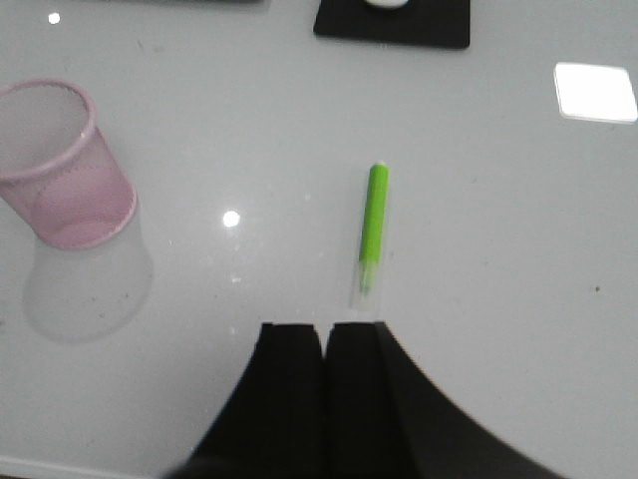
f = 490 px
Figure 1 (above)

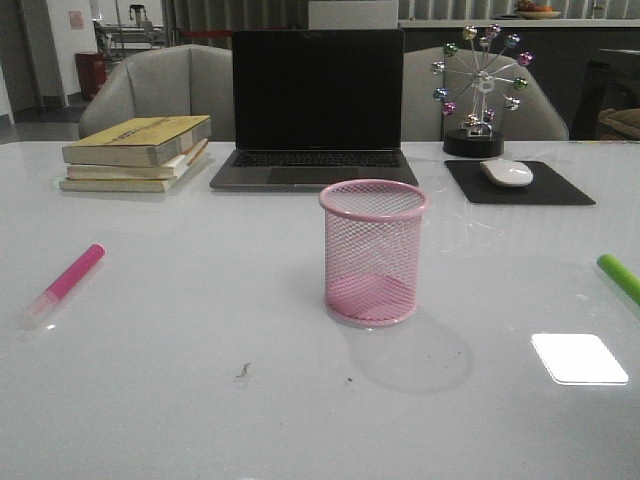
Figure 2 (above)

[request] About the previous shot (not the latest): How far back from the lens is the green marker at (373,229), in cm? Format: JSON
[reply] {"estimate_cm": 38.4}
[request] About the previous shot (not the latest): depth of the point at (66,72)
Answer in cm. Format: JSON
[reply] {"estimate_cm": 48.7}
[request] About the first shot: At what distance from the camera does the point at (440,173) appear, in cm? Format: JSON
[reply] {"estimate_cm": 42.0}
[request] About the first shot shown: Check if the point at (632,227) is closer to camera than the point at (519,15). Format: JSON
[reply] {"estimate": true}
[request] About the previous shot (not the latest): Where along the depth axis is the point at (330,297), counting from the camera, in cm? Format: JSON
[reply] {"estimate_cm": 36.1}
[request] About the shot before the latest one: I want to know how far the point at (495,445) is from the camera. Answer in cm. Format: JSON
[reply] {"estimate_cm": 7.4}
